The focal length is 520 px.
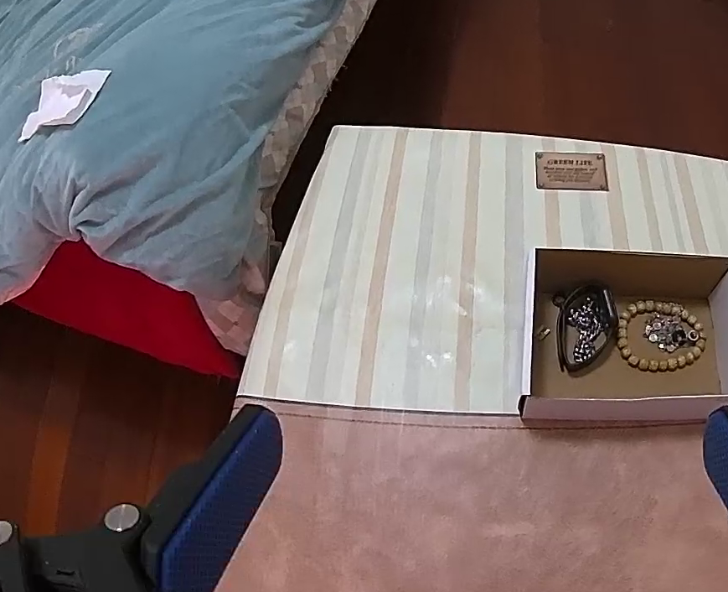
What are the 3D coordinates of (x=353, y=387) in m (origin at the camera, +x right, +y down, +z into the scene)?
(-0.010, 0.077, 0.431)

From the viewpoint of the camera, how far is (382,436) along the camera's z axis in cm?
40.7

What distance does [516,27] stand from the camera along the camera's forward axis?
127.5cm

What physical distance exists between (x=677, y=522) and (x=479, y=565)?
157 millimetres

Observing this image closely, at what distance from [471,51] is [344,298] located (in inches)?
41.74

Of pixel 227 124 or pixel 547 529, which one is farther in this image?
pixel 227 124

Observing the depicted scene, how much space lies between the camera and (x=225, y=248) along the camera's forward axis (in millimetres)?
505

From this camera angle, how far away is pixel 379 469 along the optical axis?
15.55 inches

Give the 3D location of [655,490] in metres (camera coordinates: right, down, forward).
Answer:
(0.216, 0.157, 0.331)

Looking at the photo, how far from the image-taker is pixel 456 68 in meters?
1.229

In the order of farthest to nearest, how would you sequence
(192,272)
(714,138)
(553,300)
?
(714,138)
(192,272)
(553,300)

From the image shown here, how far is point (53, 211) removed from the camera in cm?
45.4

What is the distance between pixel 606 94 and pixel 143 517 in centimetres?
130.4

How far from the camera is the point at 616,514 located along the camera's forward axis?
0.332m

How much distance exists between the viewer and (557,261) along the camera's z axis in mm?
380

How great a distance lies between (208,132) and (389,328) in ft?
0.834

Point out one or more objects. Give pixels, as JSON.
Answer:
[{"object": "unmade bed", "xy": [134, 25]}]

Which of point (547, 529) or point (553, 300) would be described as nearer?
point (547, 529)
